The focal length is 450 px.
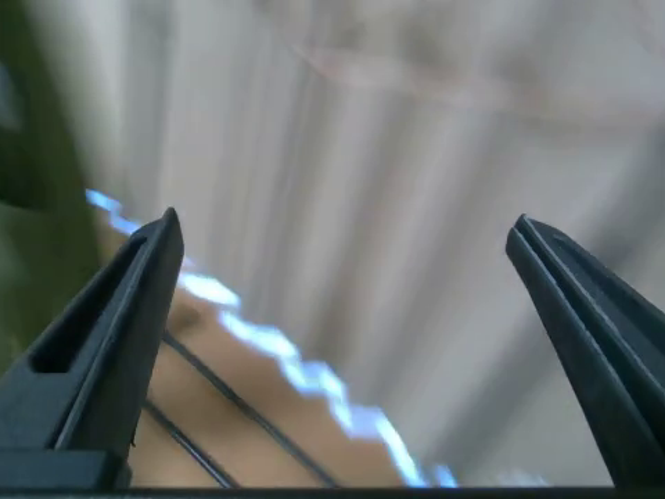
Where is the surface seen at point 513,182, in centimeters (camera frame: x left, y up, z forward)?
(-27.5, 10.2, 70.0)

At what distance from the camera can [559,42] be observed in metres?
0.600

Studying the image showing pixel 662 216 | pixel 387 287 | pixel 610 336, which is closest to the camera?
pixel 610 336

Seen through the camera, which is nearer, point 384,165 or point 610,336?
point 610,336

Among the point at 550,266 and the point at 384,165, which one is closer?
the point at 550,266

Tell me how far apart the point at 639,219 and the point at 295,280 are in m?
0.687

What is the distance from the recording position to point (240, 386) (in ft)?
3.494

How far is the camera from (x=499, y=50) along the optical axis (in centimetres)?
65.4

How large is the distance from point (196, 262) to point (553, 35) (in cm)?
92.7

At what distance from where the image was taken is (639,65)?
571 mm

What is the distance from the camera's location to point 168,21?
920mm

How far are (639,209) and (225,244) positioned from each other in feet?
2.829

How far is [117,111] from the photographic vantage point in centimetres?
104.4

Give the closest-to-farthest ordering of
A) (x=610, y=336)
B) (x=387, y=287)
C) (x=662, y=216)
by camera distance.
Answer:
(x=610, y=336)
(x=662, y=216)
(x=387, y=287)

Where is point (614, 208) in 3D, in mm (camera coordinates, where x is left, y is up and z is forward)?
(-396, 57, 648)

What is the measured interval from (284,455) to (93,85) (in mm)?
981

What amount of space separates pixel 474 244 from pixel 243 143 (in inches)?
20.54

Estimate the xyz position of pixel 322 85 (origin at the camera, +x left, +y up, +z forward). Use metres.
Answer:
(0.019, 0.295, 0.812)

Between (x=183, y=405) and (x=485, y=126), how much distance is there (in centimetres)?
83.5

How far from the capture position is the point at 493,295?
80.7 cm

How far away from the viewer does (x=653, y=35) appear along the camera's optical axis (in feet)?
1.813

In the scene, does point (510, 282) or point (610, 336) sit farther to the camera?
point (510, 282)

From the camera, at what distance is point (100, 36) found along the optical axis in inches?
39.55
